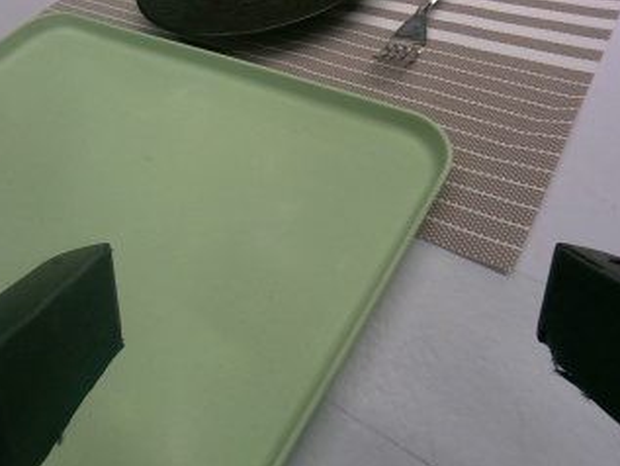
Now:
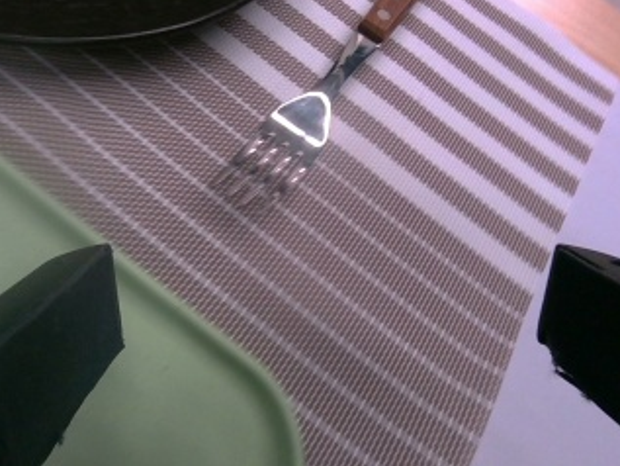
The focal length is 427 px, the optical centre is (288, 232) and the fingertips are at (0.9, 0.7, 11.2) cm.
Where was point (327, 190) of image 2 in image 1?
[435, 58]
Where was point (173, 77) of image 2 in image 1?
[339, 37]
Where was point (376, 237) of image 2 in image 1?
[472, 71]
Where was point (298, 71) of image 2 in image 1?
[403, 16]
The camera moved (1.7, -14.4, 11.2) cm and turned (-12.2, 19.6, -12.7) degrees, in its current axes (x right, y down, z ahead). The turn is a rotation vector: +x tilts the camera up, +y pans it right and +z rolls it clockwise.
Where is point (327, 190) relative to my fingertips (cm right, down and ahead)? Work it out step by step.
Same point in image 1: (435, 58)
Lens distortion: small
Without the rotation = (435, 58) rotated by (12.2, -19.6, 12.7) degrees = (337, -18)
Shift in y = -18 − 190 = -208 px
Pixels from centre = -18 − 232 = -250 px
Depth = (focal length × move down − pixels from centre × move ahead) / shift = (427 × (-14.4) − (-250) × 11.2) / (-208) = (-6148.8 − (-2800)) / (-208) = -3348.8 / (-208) = 16.1 cm
Right of the camera = (x − centre x) × depth / focal length = (327 − 288) × 16.1 / 427 = 1.5 cm
Down from the camera = (y − centre y) × depth / focal length = (190 − 232) × 16.1 / 427 = -1.6 cm
From the fingertips = (right, down, depth) − fingertips = (1.5, -1.6, 16.1) − (0.9, 0.7, 11.2) = (0.6, -2.3, 4.9) cm
Between the fingers? no
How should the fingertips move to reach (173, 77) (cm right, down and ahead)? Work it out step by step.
Same point in image 1: (339, 37)
Lens distortion: small
Without the rotation = (339, 37) rotated by (12.2, -19.6, 12.7) degrees = (248, -85)
Shift in y = -85 − 77 = -162 px
Pixels from centre = -85 − 232 = -317 px
Depth = (focal length × move down − pixels from centre × move ahead) / shift = (427 × (-14.4) − (-317) × 11.2) / (-162) = (-6148.8 − (-3550.4)) / (-162) = -2598.4 / (-162) = 16.0 cm
Right of the camera = (x − centre x) × depth / focal length = (173 − 288) × 16.0 / 427 = -4.3 cm
Down from the camera = (y − centre y) × depth / focal length = (77 − 232) × 16.0 / 427 = -5.8 cm
From the fingertips = (right, down, depth) − fingertips = (-4.3, -5.8, 16.0) − (0.9, 0.7, 11.2) = (-5.2, -6.5, 4.8) cm
Between the fingers? no
